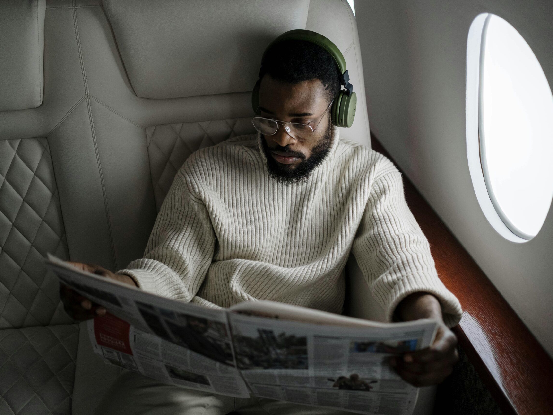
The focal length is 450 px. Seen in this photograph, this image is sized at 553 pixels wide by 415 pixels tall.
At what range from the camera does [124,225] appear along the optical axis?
1.46m

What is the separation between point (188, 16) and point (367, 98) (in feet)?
3.72

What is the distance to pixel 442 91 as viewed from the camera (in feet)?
4.56

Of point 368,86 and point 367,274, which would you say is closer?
point 367,274

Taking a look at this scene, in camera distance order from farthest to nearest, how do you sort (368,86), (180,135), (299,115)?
1. (368,86)
2. (180,135)
3. (299,115)

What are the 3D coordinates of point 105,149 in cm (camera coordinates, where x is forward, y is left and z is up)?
(141, 52, 18)

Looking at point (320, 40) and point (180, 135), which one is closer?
point (320, 40)

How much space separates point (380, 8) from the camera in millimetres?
1705

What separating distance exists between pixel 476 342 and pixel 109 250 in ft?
3.64

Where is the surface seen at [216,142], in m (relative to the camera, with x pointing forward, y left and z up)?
(1.48, 0.20, 0.21)

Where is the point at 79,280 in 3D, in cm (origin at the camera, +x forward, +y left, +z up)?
(86, 37, -14)

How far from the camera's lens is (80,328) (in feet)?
4.87

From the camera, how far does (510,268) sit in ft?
3.94

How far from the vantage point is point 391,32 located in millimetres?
1668

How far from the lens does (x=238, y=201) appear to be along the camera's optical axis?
133cm

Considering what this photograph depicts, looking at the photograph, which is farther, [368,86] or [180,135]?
[368,86]

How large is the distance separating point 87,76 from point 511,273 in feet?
4.35

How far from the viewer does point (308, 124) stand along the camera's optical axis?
122cm

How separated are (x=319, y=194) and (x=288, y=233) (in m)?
0.14

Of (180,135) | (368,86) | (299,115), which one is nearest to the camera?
(299,115)

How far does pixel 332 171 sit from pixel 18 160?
3.10 feet

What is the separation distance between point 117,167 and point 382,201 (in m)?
0.81

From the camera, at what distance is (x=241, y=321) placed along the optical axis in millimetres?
770
